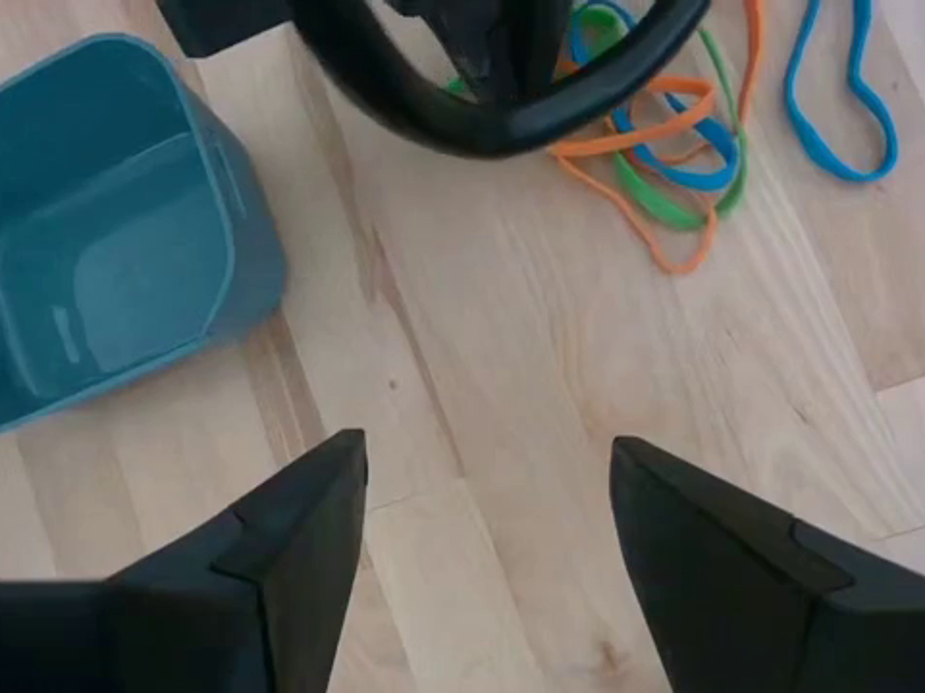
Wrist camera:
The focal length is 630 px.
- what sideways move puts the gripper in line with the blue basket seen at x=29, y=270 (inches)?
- About 7.4 inches to the left.
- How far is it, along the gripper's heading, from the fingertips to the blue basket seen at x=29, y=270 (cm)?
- That'd be 16.9 centimeters.
